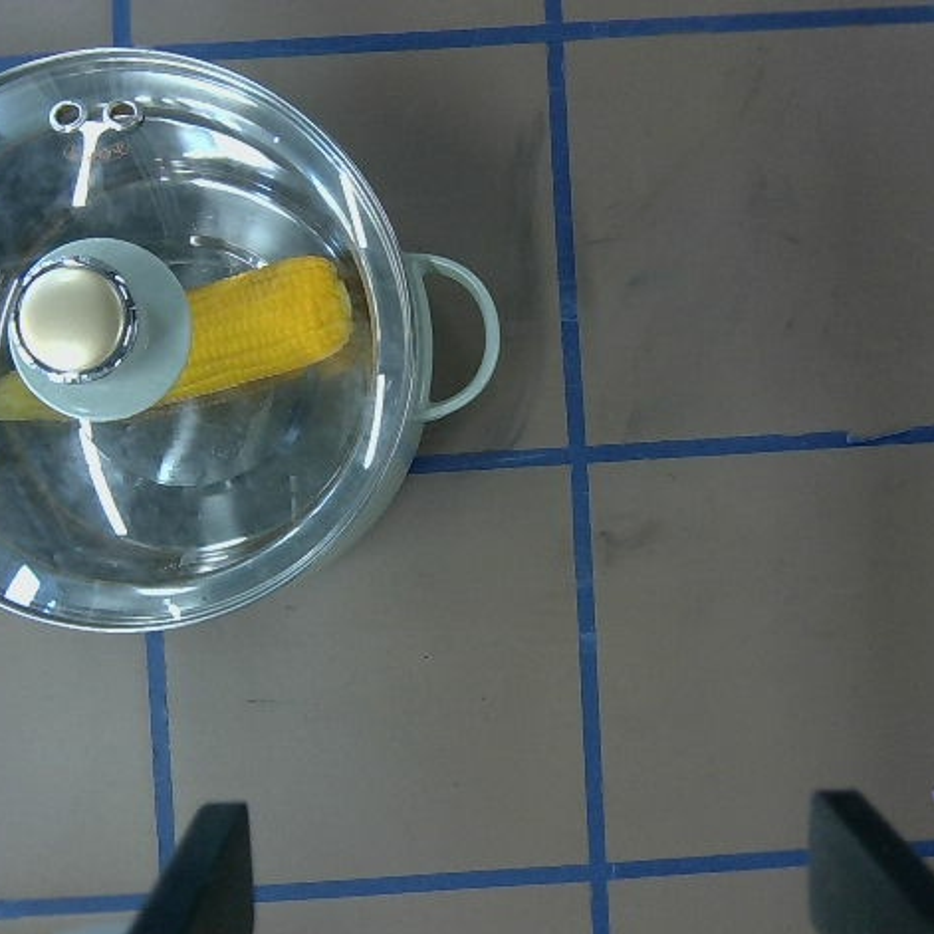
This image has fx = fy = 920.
The horizontal and vertical correction to target the corn at (266, 322) is 9.8 cm to the left and 10.4 cm up.
The horizontal and vertical correction to target the lid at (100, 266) is 13.7 cm to the left and 11.7 cm up.
Projected onto the approach axis, the distance from the fingertips to the lid comes to 17.3 cm.
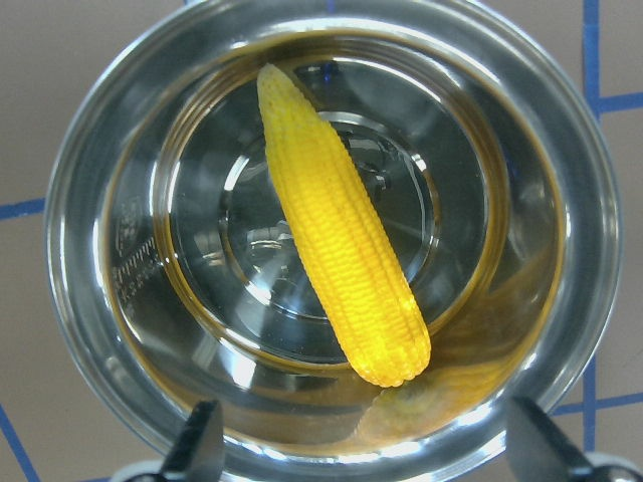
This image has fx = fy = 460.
Projected onto the approach axis, the distance from the fingertips to the corn comes to 7.7 cm.
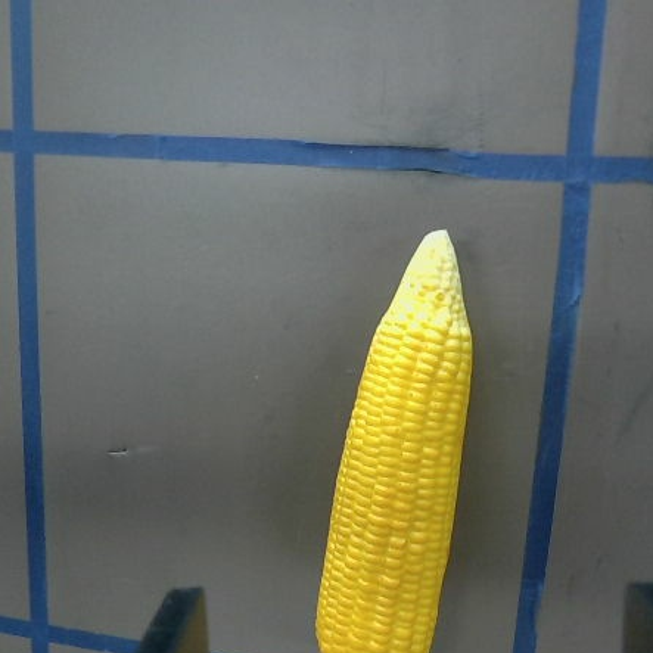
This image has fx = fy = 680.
Projected onto the approach axis, the distance from the fingertips to the corn comes to 9.2 cm.
